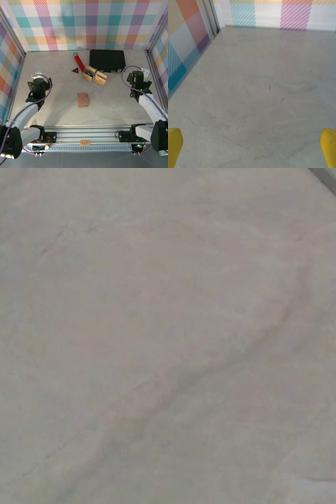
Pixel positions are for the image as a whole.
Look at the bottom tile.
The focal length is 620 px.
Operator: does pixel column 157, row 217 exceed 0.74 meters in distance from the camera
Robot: no
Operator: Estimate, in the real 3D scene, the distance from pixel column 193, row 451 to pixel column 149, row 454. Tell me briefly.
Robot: Around 0.019 meters.
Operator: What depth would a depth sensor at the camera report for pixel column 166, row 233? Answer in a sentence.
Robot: The camera is 0.335 meters from pixel column 166, row 233.
